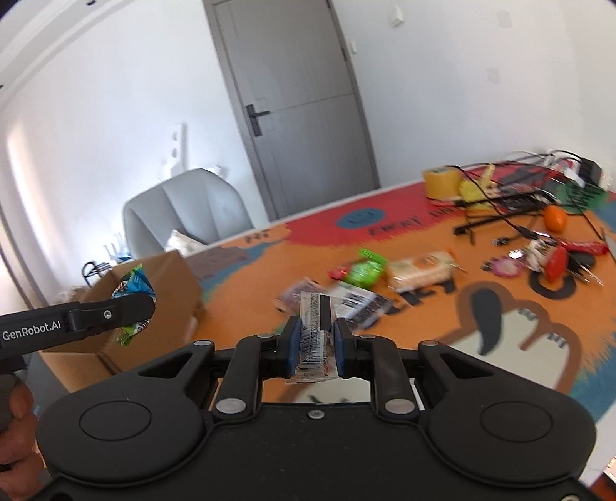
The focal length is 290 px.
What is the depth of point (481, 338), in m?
0.23
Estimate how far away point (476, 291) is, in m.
0.29
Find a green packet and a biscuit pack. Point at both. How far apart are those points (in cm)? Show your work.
Green packet: at (366, 270), depth ≈ 34.1 cm
Biscuit pack: at (422, 270), depth ≈ 31.7 cm
Offset across the image ≈ 6.3 cm
Depth offset = 34.1 − 31.7 = 2.4 cm
Total distance = √(offset across the image² + depth offset²) = √(6.3² + 2.4²) = 6.7 cm
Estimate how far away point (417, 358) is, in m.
0.09
